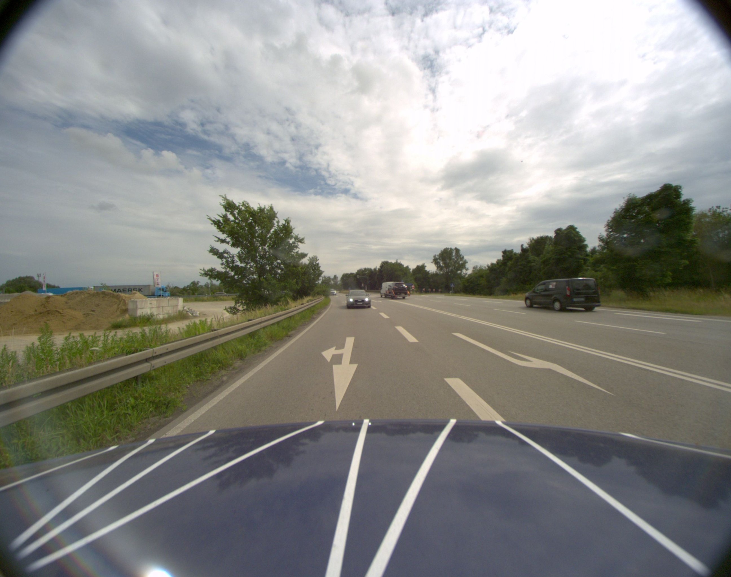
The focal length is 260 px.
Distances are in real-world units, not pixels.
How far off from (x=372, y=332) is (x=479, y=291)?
50.9 m

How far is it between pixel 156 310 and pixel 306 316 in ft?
72.9

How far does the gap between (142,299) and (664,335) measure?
3653 cm

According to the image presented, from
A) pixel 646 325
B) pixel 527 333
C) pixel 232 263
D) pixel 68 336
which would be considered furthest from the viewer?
pixel 68 336

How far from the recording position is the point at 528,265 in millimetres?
39337

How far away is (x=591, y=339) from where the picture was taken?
750 centimetres

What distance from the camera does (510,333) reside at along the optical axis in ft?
28.4

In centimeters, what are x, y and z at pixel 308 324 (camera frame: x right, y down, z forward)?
(-277, 161, 1229)

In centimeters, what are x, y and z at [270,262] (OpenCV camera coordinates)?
(-601, -180, 1598)

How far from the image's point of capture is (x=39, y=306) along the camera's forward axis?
2431cm

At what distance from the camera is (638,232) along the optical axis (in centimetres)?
1886

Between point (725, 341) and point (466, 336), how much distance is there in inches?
251

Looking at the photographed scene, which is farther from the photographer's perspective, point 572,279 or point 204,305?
point 204,305

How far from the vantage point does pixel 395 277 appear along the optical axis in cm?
6656

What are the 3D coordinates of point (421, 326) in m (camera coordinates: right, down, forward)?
(2.26, 1.48, 10.73)

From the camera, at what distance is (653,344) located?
263 inches

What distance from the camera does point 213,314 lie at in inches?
1354

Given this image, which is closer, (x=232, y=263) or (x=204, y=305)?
(x=232, y=263)

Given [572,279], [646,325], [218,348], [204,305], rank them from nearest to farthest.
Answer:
[218,348], [646,325], [572,279], [204,305]

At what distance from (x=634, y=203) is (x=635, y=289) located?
6510 mm

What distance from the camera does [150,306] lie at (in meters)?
25.6

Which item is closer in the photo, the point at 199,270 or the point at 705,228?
the point at 199,270

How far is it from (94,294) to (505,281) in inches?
2166
